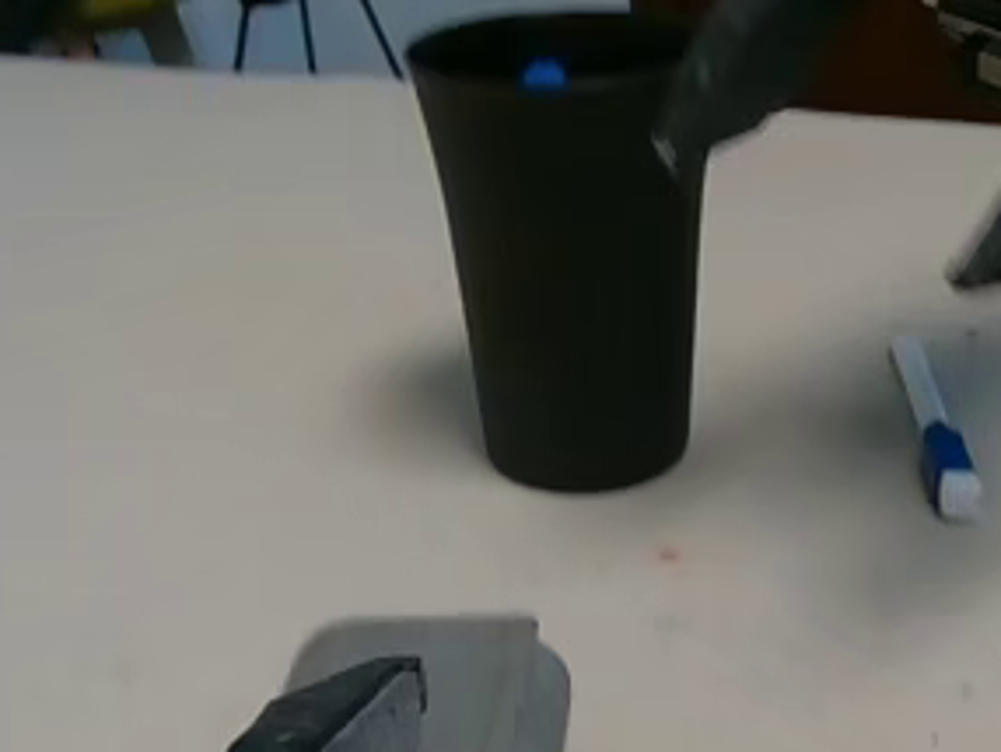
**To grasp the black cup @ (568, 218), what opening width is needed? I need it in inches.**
around 2.5 inches

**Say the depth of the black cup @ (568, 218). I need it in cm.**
around 33.3 centimeters

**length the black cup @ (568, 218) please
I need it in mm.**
around 130 millimeters

